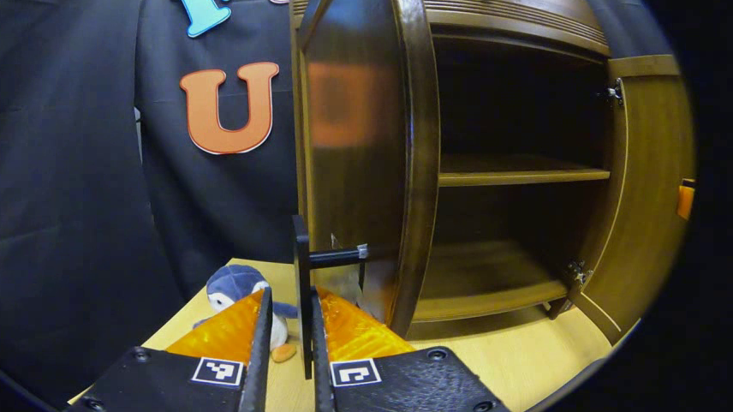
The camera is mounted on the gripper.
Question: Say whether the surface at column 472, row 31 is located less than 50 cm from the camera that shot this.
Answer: yep

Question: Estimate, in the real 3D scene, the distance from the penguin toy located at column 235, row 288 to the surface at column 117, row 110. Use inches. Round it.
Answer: Straight line: 24 in.

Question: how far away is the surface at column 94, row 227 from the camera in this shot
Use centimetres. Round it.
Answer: The surface at column 94, row 227 sits about 42 cm away.

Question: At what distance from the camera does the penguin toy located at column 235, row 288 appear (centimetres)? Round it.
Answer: The penguin toy located at column 235, row 288 sits about 34 cm away.

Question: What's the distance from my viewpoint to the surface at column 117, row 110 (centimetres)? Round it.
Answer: The depth is 44 cm.

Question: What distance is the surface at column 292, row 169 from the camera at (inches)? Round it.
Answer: It's about 28 in away.

